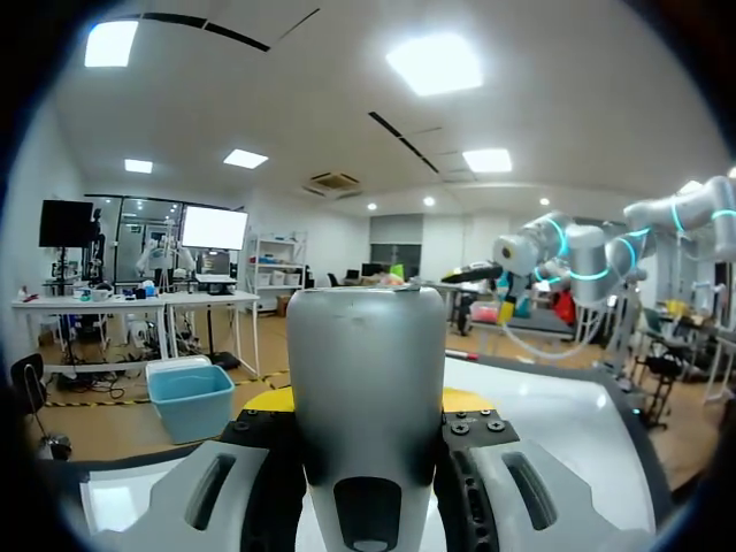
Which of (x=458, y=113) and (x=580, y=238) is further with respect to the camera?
(x=458, y=113)

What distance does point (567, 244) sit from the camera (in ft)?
1.321

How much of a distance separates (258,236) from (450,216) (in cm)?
402.5

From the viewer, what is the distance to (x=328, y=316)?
6.6 cm

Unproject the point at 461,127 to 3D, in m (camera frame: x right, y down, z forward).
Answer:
(0.944, -1.691, 2.089)

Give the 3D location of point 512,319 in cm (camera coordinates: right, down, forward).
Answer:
(100.2, 25.0, 154.7)

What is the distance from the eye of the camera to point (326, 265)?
18.625 ft

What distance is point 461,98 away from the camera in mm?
1613

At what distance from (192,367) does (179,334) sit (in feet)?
4.494

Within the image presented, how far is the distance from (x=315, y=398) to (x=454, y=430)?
4.5 centimetres

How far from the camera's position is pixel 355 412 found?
0.211ft

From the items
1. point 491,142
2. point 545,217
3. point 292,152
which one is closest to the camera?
point 545,217

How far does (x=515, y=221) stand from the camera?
4.374 metres

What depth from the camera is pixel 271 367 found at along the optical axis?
2173 millimetres

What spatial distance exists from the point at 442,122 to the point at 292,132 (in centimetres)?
174.4

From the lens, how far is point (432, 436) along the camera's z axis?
0.226 feet

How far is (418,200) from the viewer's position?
4.662m

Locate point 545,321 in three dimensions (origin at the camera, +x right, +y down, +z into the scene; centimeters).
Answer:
(128.1, 27.4, 147.2)

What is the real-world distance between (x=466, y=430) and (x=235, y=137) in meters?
3.506

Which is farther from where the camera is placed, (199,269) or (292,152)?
(292,152)

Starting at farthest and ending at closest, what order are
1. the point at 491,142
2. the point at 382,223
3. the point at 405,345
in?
the point at 382,223 > the point at 491,142 > the point at 405,345

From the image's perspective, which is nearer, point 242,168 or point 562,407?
point 562,407

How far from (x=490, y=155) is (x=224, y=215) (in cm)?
311.0
